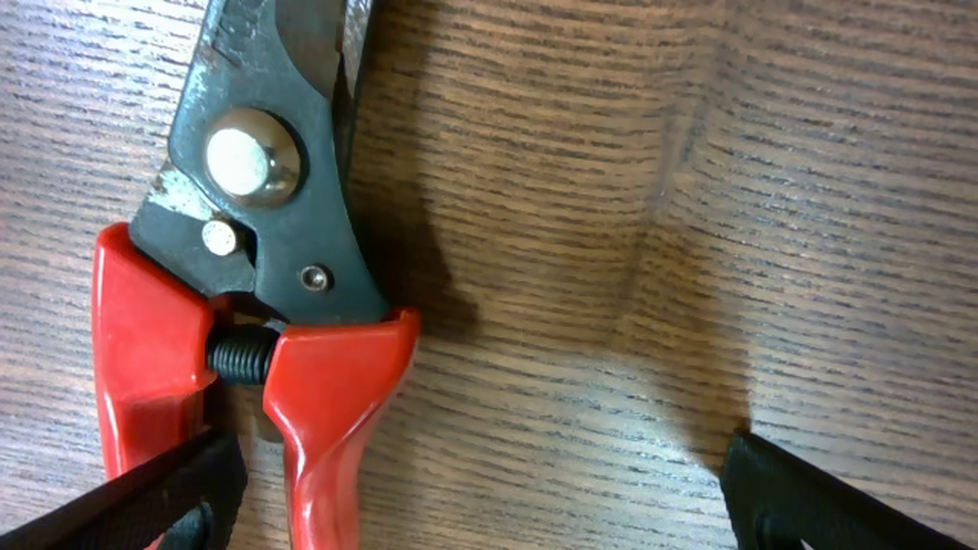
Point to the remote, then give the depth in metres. I can't see the remote here.
